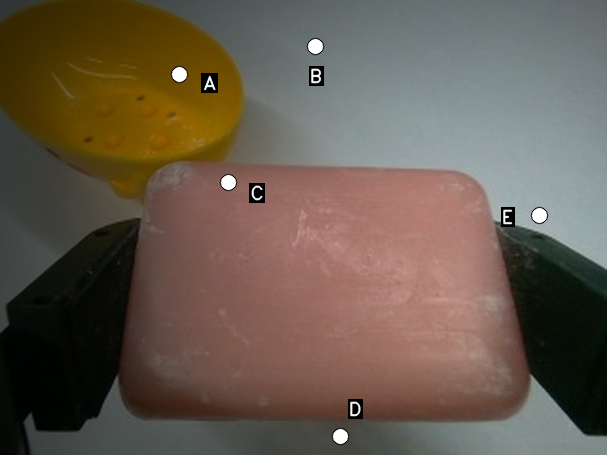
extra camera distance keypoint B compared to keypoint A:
6.3 cm.
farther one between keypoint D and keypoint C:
Keypoint D.
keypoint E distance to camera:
18.4 cm.
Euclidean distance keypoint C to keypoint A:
11.6 cm.
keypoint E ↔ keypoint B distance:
15.0 cm.
